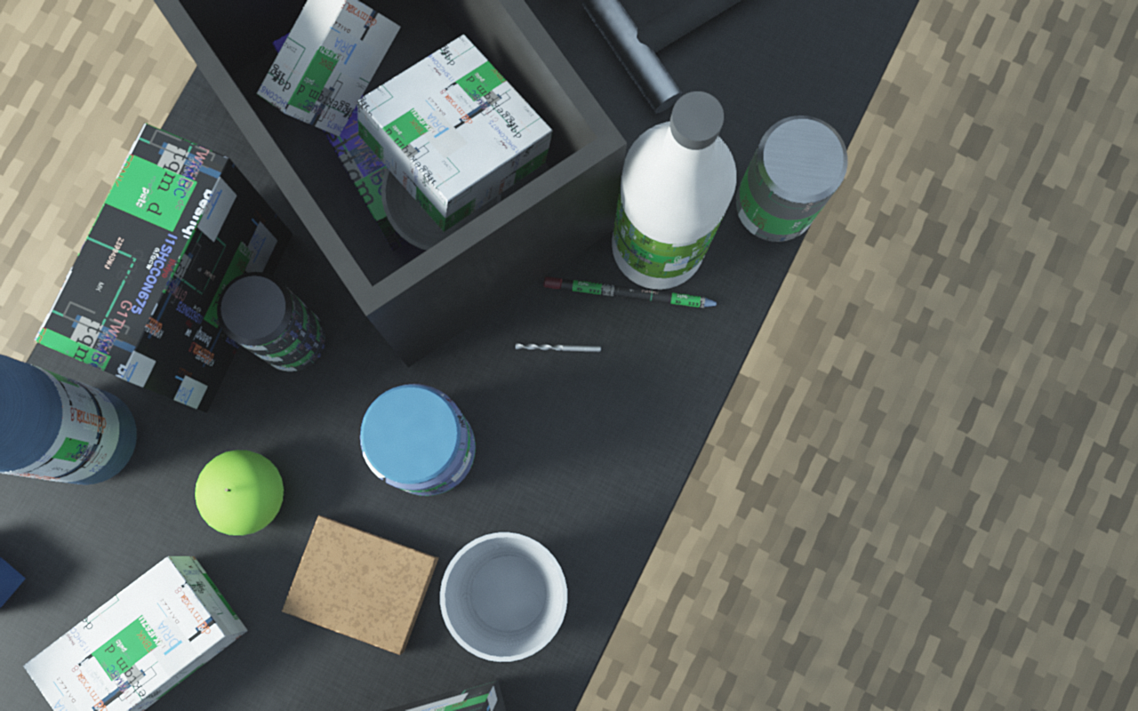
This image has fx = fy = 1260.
I'd like to know the width of the box at pixel column 360, row 585. [meters] Round it. Approximately 0.10 metres.
From the camera, how far is the drill bit at pixel column 560, row 347? [meters] Round it. Looks like 1.01 metres.
Judging by the image, how wide do you think the can at pixel column 790, row 178 is? [meters] Round it. About 0.06 metres.
What's the z-distance of the box at pixel column 360, row 585 from the camera? [meters] Round it. Roughly 0.96 metres.
